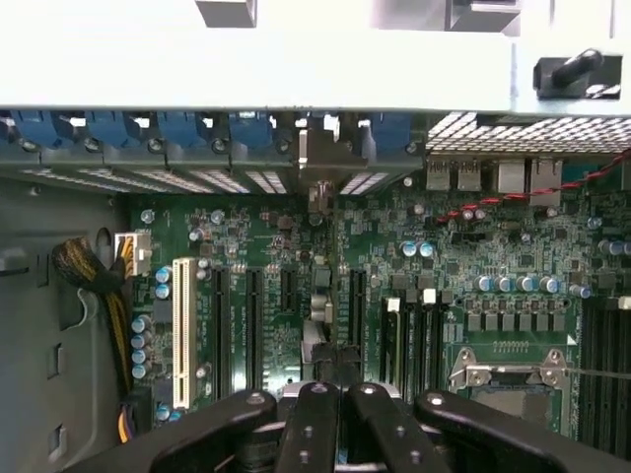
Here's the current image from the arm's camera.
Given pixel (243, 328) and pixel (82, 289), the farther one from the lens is pixel (243, 328).
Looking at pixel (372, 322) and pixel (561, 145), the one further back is pixel (372, 322).
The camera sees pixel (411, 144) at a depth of 12 cm.
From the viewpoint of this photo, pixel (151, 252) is 23 cm away.
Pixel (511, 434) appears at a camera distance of 9 cm.
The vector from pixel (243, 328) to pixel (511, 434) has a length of 17 cm.
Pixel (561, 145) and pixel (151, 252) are 22 cm apart.
